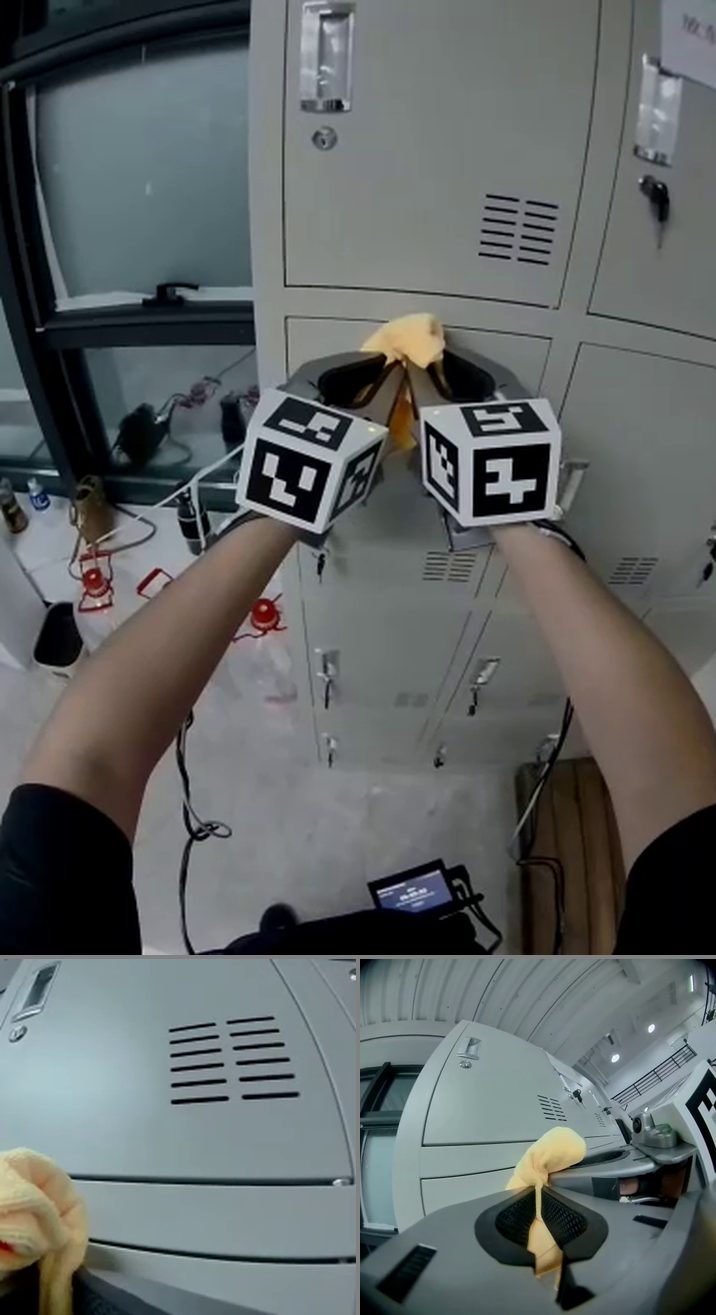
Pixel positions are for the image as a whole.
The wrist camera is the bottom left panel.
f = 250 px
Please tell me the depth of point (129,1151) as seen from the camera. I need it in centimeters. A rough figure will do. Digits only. 13
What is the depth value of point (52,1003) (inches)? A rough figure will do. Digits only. 8
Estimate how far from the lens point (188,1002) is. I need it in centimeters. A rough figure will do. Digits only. 18
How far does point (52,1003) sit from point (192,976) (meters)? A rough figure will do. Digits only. 0.13
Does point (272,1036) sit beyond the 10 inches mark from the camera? nope
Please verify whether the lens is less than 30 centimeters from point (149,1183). yep
